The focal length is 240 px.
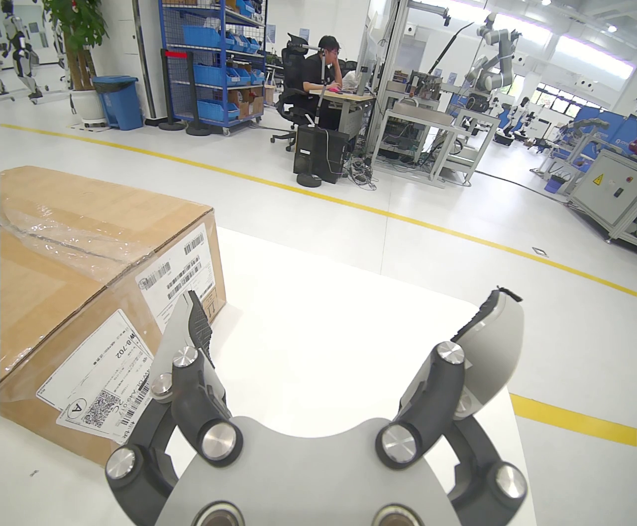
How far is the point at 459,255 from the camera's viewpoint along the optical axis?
1.720 metres

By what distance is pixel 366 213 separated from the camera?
6.470 ft

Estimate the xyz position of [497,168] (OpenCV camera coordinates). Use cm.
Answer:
(284.7, -161.7, 358.2)

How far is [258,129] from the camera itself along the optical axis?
10.959ft

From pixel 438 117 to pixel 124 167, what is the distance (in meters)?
3.313

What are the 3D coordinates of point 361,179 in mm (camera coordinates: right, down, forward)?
(476, -935, 2462)

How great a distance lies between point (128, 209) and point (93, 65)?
4.138m

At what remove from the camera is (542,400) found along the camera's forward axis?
101.8 cm

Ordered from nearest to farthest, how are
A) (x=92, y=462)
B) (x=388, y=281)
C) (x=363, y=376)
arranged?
(x=92, y=462) < (x=363, y=376) < (x=388, y=281)

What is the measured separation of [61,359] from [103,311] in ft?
0.130

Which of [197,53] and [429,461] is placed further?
[197,53]

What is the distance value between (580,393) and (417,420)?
1.664 m

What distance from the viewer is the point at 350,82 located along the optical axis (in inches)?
113.81

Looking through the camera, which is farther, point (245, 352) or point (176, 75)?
point (176, 75)

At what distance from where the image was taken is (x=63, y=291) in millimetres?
171

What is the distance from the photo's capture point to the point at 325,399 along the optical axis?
30.3cm

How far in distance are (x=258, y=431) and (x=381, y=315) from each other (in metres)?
0.369

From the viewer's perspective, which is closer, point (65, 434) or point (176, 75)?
point (65, 434)

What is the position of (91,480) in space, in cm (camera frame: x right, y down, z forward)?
(-21.0, 19.3, 21.1)

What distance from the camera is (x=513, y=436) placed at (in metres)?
0.290

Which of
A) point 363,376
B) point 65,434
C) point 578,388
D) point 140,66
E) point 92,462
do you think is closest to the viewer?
point 65,434

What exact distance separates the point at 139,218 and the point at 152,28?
3.951 meters

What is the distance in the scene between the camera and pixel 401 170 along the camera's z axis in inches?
112.12
